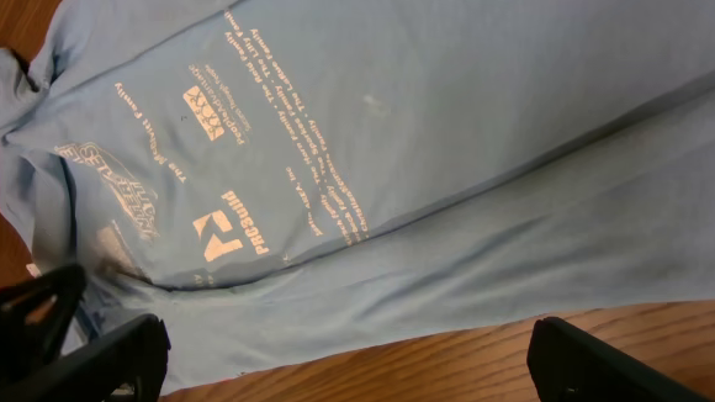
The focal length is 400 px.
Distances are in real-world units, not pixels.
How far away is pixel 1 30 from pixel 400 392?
46.1 cm

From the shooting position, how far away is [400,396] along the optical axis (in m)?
0.323

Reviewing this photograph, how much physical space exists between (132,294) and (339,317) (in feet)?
0.774

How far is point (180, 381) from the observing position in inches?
16.99

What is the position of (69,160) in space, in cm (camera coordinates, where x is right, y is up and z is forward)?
(-27.0, 3.8, 36.5)

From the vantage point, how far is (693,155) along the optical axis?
192 mm

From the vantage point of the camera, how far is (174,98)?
29.3 centimetres

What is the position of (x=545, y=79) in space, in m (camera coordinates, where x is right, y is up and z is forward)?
(0.095, 0.062, 0.203)

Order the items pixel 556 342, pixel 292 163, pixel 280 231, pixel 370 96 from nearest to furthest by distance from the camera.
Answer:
pixel 556 342 → pixel 370 96 → pixel 292 163 → pixel 280 231

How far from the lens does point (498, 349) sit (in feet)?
0.898

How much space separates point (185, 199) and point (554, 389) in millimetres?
305

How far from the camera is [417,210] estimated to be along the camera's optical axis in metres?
0.256

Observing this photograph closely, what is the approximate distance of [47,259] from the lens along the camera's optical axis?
43.7 centimetres

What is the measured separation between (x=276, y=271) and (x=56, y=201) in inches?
10.15

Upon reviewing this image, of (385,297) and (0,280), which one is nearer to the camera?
(385,297)

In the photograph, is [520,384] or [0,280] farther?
[0,280]

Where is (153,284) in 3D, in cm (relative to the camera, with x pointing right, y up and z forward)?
(-20.1, -8.2, 38.9)

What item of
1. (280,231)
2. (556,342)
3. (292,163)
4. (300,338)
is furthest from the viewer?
(300,338)

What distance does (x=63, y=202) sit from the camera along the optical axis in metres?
0.390

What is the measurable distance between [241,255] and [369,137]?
155mm

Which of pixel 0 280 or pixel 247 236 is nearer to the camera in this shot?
pixel 247 236

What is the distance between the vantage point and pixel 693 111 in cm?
18.6

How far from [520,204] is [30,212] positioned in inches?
19.30
